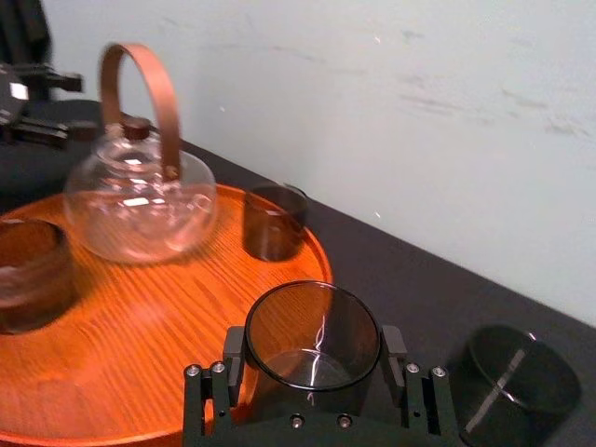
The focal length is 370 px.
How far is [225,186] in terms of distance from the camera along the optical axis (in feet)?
1.598

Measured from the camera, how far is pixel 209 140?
25.22 inches

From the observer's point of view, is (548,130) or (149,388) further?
(548,130)

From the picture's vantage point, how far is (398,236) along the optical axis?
0.476 meters

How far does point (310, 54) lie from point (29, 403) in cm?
44.6

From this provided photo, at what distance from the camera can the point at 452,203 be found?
0.418m

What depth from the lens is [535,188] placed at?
36.1 centimetres

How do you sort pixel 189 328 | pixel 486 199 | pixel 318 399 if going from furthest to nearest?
pixel 486 199, pixel 189 328, pixel 318 399

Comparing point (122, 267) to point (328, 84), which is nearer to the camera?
point (122, 267)

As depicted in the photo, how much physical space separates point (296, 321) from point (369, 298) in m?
0.168

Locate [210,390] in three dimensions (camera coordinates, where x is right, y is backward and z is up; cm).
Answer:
(-3.7, -15.1, -6.7)

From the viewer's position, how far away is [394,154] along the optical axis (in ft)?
1.443

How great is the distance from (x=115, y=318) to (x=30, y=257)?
91 millimetres

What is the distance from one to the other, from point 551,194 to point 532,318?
12.4 cm

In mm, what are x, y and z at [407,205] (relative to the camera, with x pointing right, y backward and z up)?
(133, -454, 30)

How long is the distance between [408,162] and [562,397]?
27.8cm

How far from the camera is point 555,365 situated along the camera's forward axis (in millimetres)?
242

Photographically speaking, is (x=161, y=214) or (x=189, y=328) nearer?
(x=189, y=328)

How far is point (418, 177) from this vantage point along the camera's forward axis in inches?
17.00

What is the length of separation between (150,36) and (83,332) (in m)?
0.564

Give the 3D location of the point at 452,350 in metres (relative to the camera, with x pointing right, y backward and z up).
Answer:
(0.130, -0.311, -0.104)

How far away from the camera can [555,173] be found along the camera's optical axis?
34.7 centimetres

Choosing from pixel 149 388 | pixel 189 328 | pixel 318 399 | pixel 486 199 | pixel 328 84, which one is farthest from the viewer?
pixel 328 84
